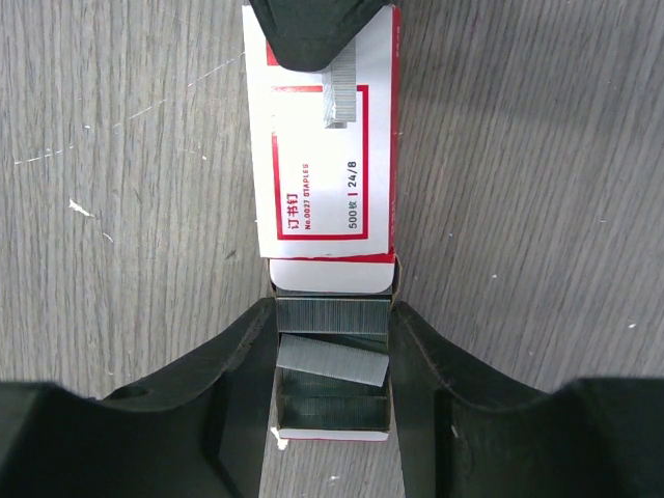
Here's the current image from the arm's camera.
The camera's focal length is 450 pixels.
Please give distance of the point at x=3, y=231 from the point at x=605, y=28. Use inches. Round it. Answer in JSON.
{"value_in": 8}
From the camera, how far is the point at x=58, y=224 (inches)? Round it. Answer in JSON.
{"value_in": 6}
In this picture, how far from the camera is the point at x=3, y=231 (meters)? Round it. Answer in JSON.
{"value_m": 0.15}
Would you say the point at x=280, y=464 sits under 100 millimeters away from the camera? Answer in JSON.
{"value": false}
